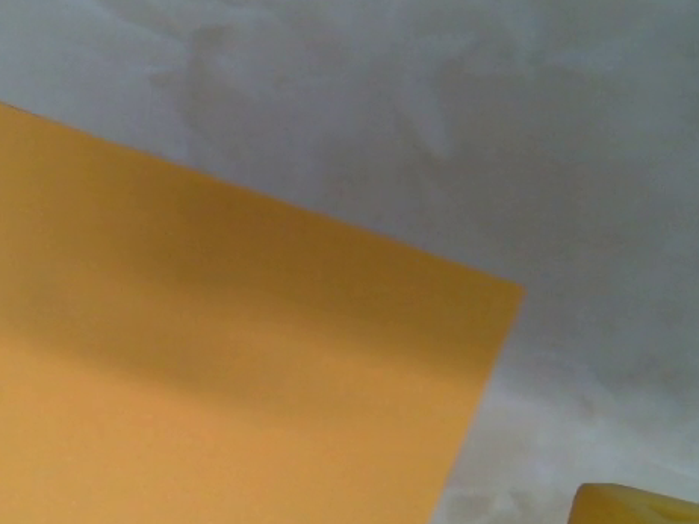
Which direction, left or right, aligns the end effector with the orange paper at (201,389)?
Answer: Left
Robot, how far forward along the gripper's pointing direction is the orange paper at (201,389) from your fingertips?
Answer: 4.3 cm
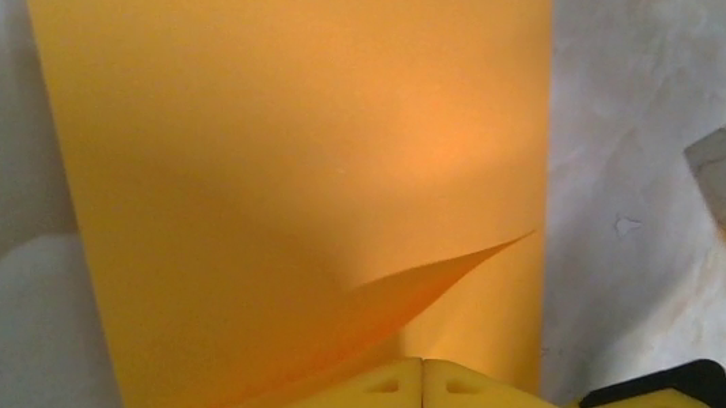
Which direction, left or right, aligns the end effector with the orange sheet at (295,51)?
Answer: Left
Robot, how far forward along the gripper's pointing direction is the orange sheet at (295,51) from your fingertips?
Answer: 1.7 cm
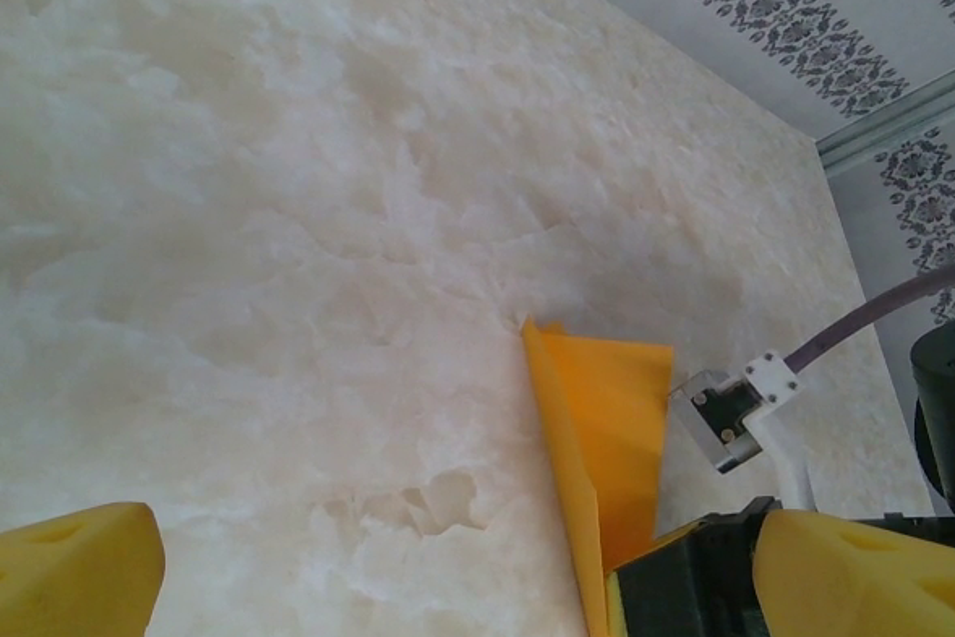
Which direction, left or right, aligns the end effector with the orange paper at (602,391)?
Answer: Right
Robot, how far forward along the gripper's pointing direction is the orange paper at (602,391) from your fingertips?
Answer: 21.1 cm
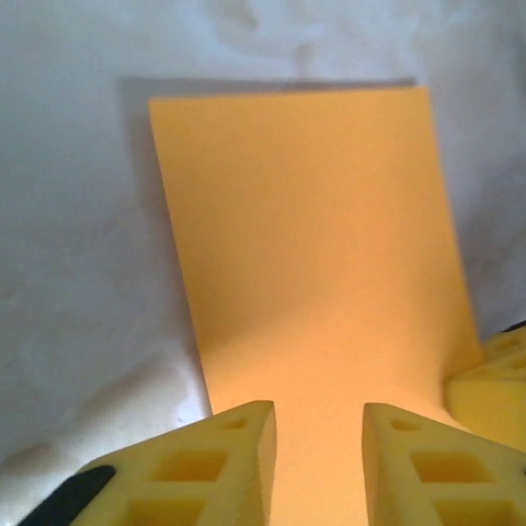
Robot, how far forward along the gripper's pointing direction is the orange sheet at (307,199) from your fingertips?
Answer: 5.3 cm
